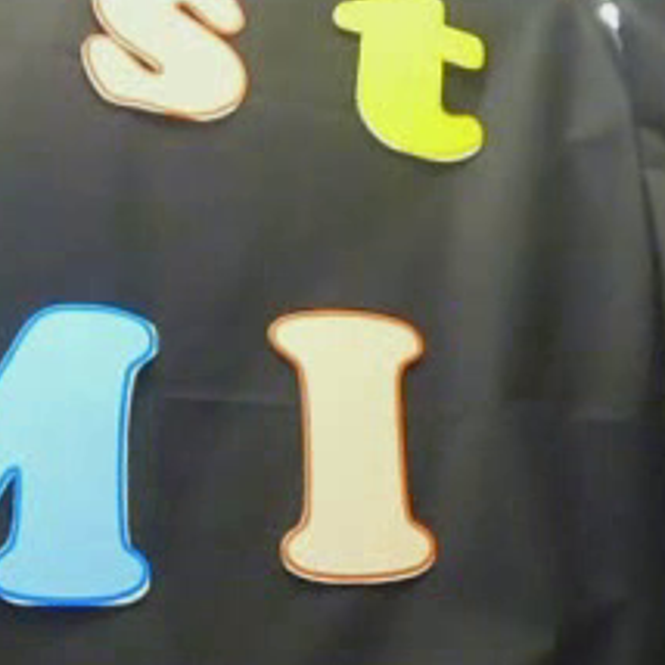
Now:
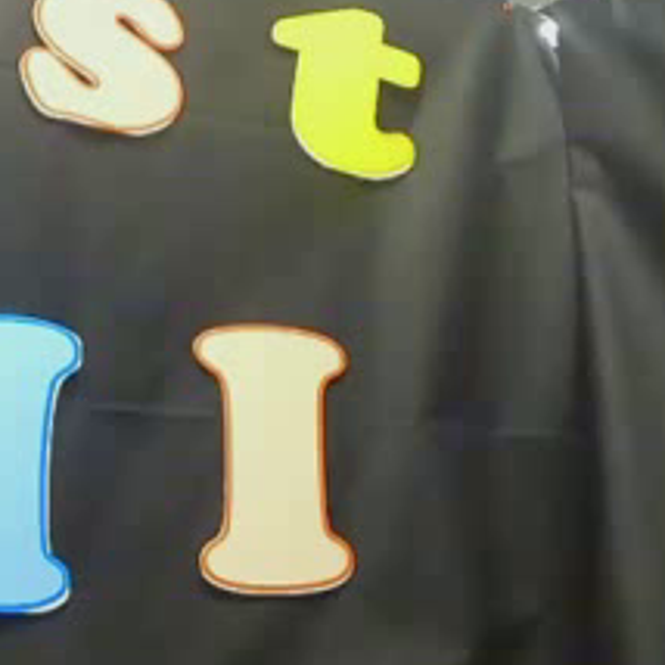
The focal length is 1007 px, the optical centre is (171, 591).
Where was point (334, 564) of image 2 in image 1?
[415, 551]
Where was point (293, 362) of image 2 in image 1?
[370, 347]
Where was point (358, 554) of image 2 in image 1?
[440, 541]
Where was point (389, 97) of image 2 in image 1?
[454, 79]
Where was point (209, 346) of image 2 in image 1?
[285, 333]
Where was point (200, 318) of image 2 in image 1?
[275, 305]
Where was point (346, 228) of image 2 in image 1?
[418, 211]
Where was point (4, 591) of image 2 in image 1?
[83, 584]
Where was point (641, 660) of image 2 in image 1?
out of view
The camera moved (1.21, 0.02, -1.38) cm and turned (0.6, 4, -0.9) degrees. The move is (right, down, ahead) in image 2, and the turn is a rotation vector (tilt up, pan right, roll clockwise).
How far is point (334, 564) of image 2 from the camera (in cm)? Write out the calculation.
Match in image 1: (415, 551)
Lens distortion: too large to triangulate
Estimated depth ≈ 102.0 cm
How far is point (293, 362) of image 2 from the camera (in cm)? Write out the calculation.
Match in image 1: (370, 347)
Lens distortion: too large to triangulate
Estimated depth ≈ 102.1 cm
